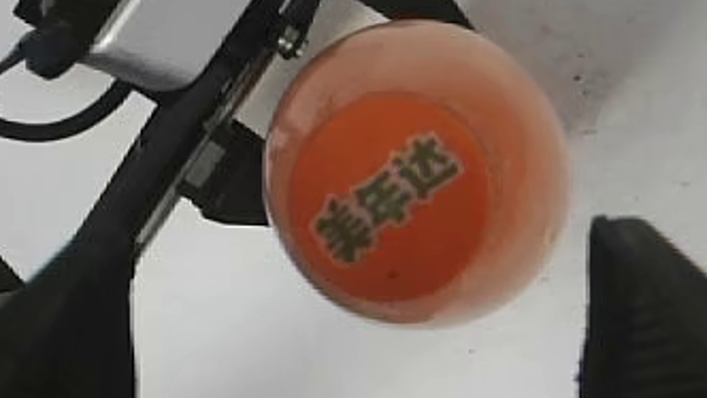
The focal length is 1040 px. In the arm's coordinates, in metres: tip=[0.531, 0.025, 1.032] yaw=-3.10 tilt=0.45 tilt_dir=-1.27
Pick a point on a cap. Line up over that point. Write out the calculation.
Cap: at (388, 209)
Going straight down, the gripper lands at: (379, 268)
Gap right in the picture: about 0.001 m
Gap up in the picture: about 0.008 m
Picture right, in the arm's axes = (cos(yaw), sin(yaw)) = (cos(-3.10), sin(-3.10)) = (-0.999, -0.042)
Picture up, in the arm's axes = (-sin(yaw), cos(yaw)) = (0.042, -0.999)
Move = gap right * picture right + gap up * picture up = 0.001 * (-0.999, -0.042) + 0.008 * (0.042, -0.999) = (-0.001, -0.008) m
Target = tip + move = (0.531, 0.025) + (-0.001, -0.008) = (0.530, 0.017) m
Distance to move = sqrt((-0.001)^2 + (-0.008)^2) = 0.008 m
Lined up already (within 0.02 m)? 0.008 < 0.02, so yes
